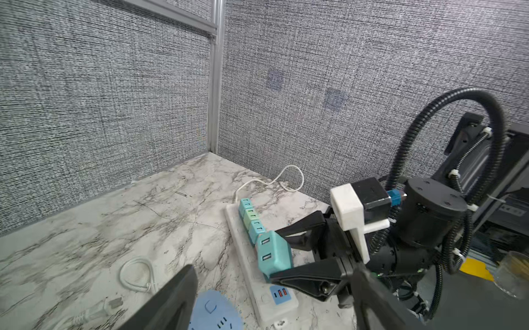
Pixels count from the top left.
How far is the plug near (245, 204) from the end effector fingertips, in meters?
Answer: Close to 0.403 meters.
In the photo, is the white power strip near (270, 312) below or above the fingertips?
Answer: The white power strip near (270, 312) appears below the fingertips in the photo.
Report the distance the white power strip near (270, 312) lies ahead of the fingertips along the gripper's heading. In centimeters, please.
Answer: 12.3 centimeters ahead.
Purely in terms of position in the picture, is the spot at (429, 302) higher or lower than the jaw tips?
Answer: The spot at (429, 302) is lower in the picture.
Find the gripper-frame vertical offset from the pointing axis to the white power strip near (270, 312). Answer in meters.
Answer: You'd move 0.276 meters down.
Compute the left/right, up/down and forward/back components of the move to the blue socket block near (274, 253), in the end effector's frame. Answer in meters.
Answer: Go 0.004 meters right, 0.082 meters down and 0.078 meters forward.
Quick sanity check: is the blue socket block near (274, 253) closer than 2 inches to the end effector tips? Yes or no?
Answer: No.
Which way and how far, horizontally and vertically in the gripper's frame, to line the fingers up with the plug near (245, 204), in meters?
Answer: The in-plane displacement from the gripper axis to the plug near (245, 204) amounts to 0.066 meters left and 0.215 meters down.
